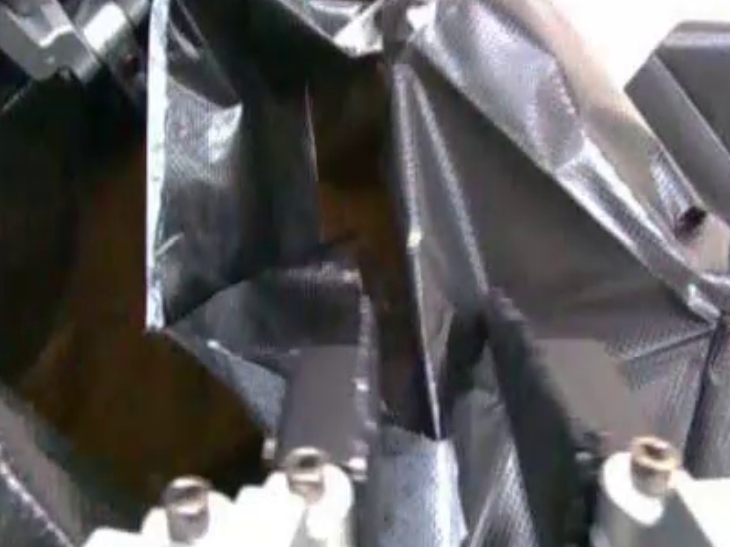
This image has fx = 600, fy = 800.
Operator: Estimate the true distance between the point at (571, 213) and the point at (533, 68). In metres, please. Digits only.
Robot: 0.026
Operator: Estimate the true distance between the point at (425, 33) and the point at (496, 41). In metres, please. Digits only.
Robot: 0.016
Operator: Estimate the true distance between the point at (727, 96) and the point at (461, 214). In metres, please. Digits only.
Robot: 0.267
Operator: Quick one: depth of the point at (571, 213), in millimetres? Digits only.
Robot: 135
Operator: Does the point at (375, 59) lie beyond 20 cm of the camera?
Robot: No
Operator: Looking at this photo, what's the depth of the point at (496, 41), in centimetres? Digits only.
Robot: 13.7
